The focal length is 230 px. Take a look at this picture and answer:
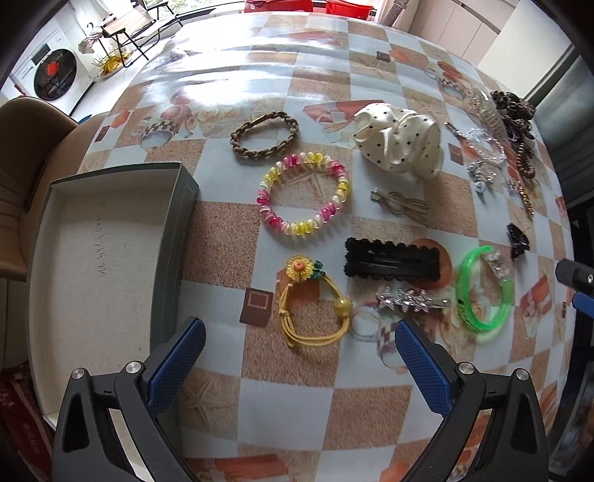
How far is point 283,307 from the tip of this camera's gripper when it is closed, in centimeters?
2.3

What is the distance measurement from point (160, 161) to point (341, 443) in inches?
11.65

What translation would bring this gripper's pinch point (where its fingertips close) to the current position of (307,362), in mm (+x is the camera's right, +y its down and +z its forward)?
(5, 41, 18)

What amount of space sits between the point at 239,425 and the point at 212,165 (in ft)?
0.700

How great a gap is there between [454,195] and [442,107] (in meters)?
0.138

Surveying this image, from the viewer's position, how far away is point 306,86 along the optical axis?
20.0cm

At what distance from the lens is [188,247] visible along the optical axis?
0.531 feet

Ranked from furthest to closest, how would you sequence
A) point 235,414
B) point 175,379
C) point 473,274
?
point 473,274, point 235,414, point 175,379

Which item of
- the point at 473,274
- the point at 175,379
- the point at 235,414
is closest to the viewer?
the point at 175,379

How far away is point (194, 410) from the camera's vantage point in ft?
0.444

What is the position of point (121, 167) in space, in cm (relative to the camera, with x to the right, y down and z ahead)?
(-14.7, -7.2, 13.7)

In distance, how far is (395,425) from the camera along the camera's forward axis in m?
0.138

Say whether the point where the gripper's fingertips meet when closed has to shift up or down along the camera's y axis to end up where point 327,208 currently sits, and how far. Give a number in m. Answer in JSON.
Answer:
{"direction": "up", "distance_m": 0.068}

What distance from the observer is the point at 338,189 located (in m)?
0.167

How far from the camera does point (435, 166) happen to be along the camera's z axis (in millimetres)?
148

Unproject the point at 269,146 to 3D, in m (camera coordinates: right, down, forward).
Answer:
(-0.026, -0.092, 0.182)

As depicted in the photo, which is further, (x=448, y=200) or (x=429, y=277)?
(x=448, y=200)

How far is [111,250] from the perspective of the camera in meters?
0.153

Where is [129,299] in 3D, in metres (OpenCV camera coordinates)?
(-0.139, 0.037, 0.146)

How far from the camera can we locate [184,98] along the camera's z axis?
0.195 metres

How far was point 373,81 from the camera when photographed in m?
0.207

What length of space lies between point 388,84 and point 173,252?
290 mm

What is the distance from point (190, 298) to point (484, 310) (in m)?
0.255

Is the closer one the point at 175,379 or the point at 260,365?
the point at 175,379

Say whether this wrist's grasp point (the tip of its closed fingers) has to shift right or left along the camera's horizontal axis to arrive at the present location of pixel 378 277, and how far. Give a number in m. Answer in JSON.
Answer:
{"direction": "right", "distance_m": 0.057}

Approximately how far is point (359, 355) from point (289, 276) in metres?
0.077

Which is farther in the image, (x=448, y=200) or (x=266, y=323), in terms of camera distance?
(x=448, y=200)
